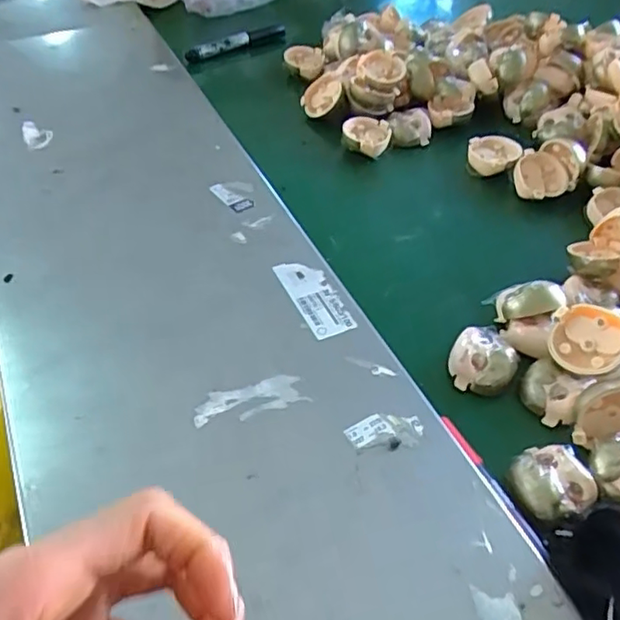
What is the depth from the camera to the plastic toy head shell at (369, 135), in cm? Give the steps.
Edges: (341, 137), (391, 137)
Real span across the view ≈ 5.1 cm
Span in pixels = 391 − 341 = 50 px
Focal length ≈ 590 px
Depth = focal length × real span / span in pixels = 590 × 5.1 / 50 = 60.2 cm
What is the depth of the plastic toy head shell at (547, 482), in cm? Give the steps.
Edges: (510, 482), (596, 482)
Real span across the view ≈ 5.2 cm
Span in pixels = 596 − 510 = 86 px
Depth = focal length × real span / span in pixels = 590 × 5.2 / 86 = 35.7 cm
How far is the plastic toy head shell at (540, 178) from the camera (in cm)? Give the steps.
Edges: (512, 176), (568, 176)
Real span across the view ≈ 5.3 cm
Span in pixels = 568 − 512 = 56 px
Depth = focal length × real span / span in pixels = 590 × 5.3 / 56 = 55.8 cm
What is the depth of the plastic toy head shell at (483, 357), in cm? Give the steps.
Edges: (447, 361), (519, 361)
Real span across the view ≈ 5.1 cm
Span in pixels = 519 − 447 = 72 px
Depth = focal length × real span / span in pixels = 590 × 5.1 / 72 = 41.8 cm
